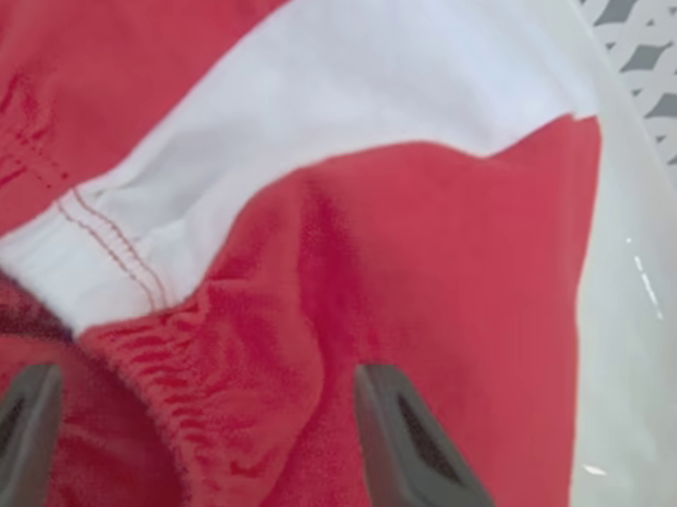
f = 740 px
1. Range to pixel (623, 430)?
186 millimetres.
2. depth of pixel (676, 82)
161 millimetres.
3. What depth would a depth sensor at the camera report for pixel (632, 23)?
160 millimetres.
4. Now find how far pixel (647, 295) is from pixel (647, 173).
29 millimetres.
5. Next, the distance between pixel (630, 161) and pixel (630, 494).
76 millimetres.
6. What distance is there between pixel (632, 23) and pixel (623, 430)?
93 millimetres.
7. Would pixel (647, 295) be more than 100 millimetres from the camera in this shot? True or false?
True.
